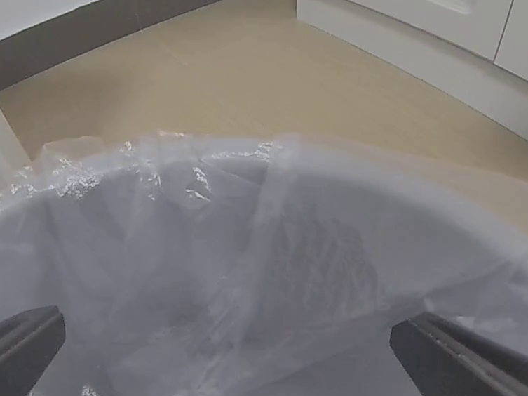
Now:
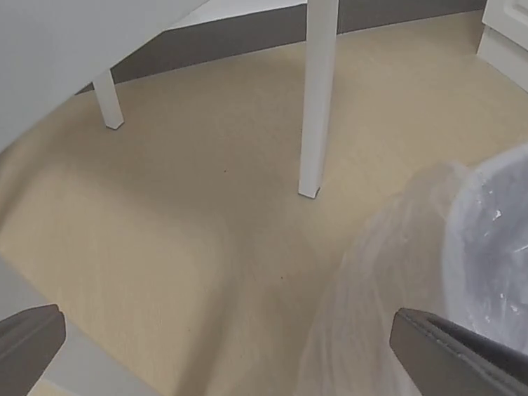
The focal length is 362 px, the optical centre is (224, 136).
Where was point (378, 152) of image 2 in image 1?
hidden
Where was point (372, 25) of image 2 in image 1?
[176, 14]
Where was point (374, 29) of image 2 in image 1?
[179, 17]
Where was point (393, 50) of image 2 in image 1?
[196, 35]
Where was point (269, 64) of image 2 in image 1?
[53, 84]
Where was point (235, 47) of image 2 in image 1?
[17, 72]
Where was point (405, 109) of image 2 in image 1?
[197, 101]
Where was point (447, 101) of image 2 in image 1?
[251, 80]
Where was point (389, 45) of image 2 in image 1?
[194, 30]
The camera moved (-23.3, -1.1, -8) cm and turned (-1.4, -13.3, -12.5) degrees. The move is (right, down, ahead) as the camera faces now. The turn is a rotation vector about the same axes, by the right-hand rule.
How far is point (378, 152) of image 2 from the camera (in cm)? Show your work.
In image 1: hidden, so can't triangulate
Depth by eye: about 54.8 cm
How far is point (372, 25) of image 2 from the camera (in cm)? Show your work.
In image 1: (176, 14)
Lens distortion: too large to triangulate
Depth by eye: about 85.4 cm
